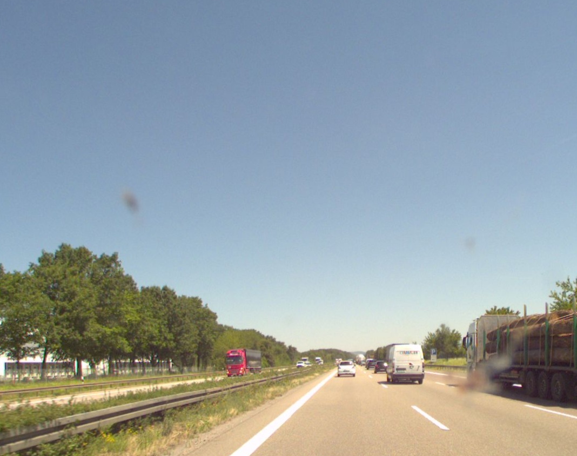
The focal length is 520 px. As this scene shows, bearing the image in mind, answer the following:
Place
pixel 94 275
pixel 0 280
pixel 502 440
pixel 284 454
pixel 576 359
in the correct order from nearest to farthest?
pixel 284 454 < pixel 502 440 < pixel 576 359 < pixel 0 280 < pixel 94 275

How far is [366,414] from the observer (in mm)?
14032

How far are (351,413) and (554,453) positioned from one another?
7.48m

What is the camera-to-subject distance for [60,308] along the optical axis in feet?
224

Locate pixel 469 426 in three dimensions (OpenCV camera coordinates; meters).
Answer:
(4.14, 4.34, 10.94)

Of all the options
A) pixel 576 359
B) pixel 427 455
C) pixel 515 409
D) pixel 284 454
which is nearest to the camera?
pixel 427 455

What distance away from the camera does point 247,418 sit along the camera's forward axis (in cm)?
1407

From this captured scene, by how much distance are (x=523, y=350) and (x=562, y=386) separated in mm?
7668

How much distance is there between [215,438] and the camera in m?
10.0

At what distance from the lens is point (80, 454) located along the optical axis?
25.6 ft

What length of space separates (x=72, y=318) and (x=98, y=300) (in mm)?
12572

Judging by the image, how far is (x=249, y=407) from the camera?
16.7 meters

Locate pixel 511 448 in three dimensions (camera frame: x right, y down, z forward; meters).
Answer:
(3.80, 3.61, 8.02)

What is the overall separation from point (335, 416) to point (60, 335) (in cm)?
6493

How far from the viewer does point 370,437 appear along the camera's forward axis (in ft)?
31.7

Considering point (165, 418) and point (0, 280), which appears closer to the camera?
point (165, 418)

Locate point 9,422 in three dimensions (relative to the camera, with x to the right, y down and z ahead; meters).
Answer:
(-3.46, 2.39, 6.56)

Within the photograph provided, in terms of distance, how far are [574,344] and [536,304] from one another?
2.96 meters

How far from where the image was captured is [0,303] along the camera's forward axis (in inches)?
2445

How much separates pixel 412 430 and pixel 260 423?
386cm

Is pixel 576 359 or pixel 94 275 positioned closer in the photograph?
pixel 576 359

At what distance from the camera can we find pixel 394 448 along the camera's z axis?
8.21 meters

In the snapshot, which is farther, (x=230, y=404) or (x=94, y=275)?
(x=94, y=275)
